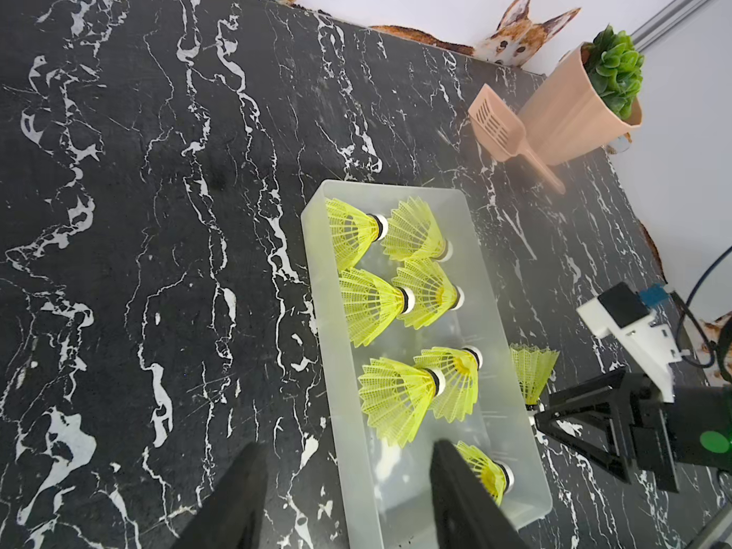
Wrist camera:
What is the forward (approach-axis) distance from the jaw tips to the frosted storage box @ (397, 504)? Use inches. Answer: About 4.7 in along the axis.
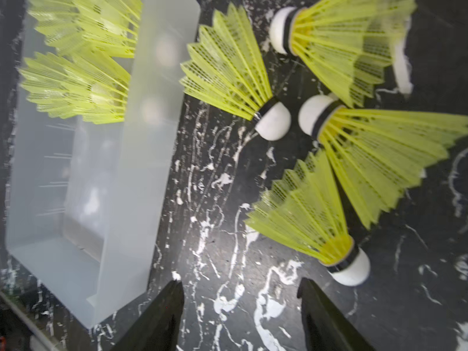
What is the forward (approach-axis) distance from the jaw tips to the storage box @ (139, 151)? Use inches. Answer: About 3.7 in along the axis.
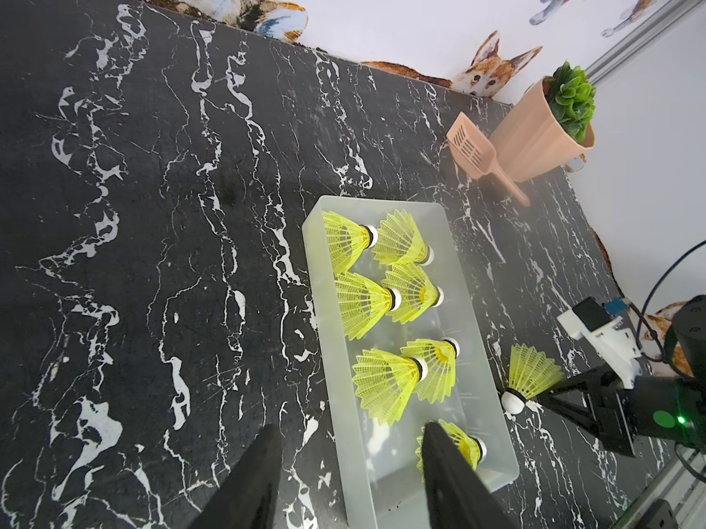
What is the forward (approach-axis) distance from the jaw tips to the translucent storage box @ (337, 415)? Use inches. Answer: About 5.2 in along the axis.
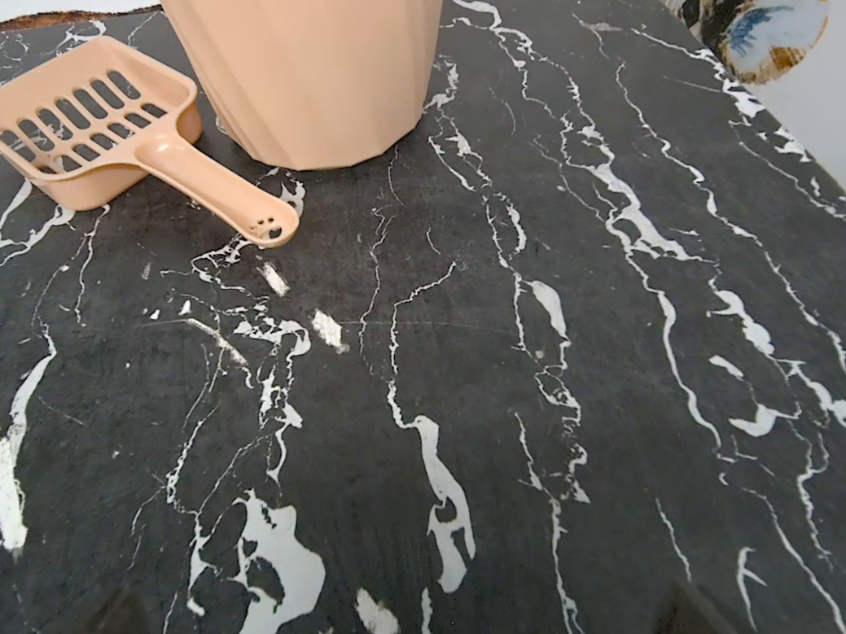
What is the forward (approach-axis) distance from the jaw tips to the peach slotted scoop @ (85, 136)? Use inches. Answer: About 8.7 in along the axis.
